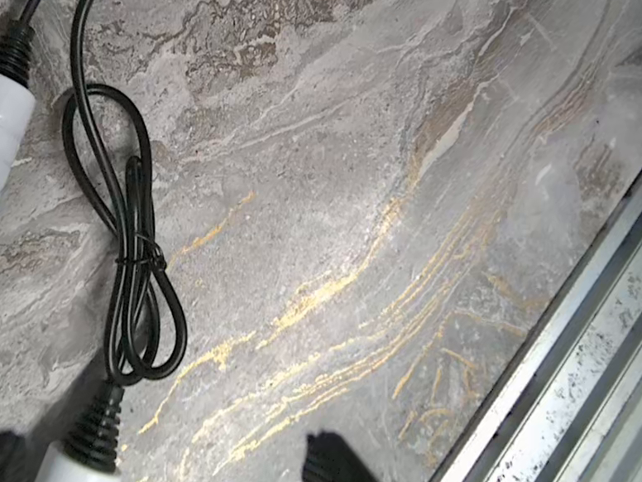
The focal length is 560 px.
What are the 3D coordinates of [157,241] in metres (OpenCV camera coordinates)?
(-0.076, 0.000, 0.251)

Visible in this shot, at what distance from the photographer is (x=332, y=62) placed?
11.29 inches

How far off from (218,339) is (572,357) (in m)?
0.188

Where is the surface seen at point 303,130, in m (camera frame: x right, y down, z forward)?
(-0.010, -0.052, 0.281)

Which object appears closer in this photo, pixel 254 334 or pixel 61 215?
pixel 61 215

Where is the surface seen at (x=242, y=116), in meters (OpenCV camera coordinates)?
(-0.039, -0.057, 0.268)

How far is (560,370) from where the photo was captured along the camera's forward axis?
13.39 inches

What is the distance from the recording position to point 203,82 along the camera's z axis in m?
0.259

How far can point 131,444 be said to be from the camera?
0.817 feet

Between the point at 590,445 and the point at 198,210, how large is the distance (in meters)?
0.229

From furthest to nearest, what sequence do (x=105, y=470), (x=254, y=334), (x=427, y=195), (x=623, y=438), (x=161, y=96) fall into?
(x=623, y=438) → (x=427, y=195) → (x=254, y=334) → (x=161, y=96) → (x=105, y=470)

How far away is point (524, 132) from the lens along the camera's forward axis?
13.08 inches

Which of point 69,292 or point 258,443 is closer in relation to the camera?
point 69,292

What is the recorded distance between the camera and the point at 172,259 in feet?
0.835

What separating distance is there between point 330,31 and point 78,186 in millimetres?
148

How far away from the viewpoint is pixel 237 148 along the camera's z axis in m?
0.267

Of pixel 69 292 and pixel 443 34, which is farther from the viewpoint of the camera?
pixel 443 34

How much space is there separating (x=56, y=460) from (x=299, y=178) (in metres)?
0.158

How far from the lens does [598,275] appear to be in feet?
1.150

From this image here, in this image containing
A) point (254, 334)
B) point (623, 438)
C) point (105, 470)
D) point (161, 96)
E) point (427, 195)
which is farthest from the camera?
point (623, 438)

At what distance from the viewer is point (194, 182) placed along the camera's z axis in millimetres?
258

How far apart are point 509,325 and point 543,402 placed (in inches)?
1.55

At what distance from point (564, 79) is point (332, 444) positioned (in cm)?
29.9
